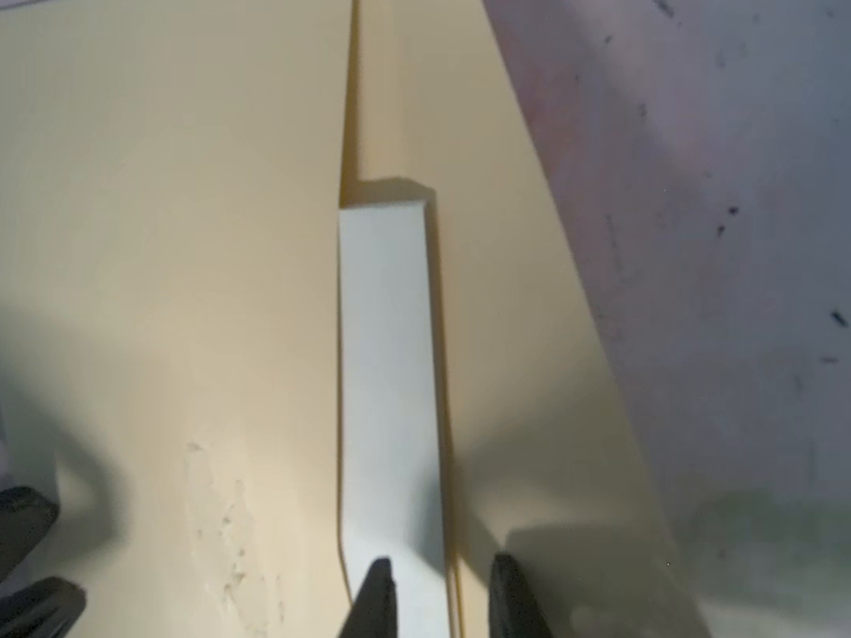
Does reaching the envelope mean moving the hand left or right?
Left

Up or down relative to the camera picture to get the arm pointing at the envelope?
Up

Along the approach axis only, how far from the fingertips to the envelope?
About 0.050 m

